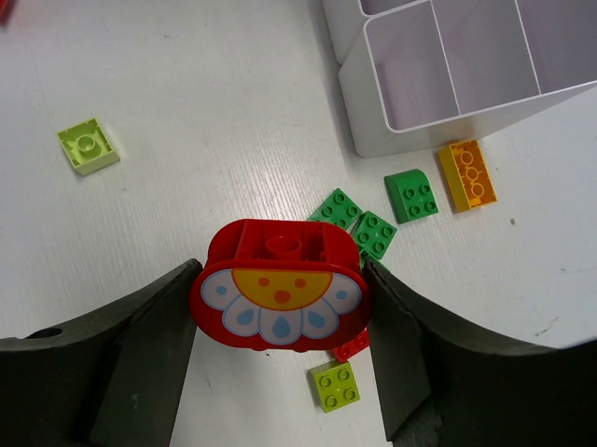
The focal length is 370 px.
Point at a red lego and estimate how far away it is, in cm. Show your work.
Pixel: (281, 284)
Opposite edges: (194, 283), (368, 288)
Size in the image = √((368 − 194)² + (288 − 283)²) = 174 px
True size ≈ 5.8 cm
Depth = focal length × true size ÷ size in the image = 370 × 5.8 ÷ 174 = 12.3 cm
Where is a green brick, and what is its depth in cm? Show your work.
Pixel: (90, 153)
Opposite edges: (78, 124), (98, 169)
Size in the image = √((98 − 78)² + (169 − 124)²) = 49 px
True size ≈ 3.6 cm
Depth = focal length × true size ÷ size in the image = 370 × 3.6 ÷ 49 = 27.2 cm
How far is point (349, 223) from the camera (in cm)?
32.4
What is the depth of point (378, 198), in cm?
34.2
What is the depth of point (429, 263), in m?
0.343
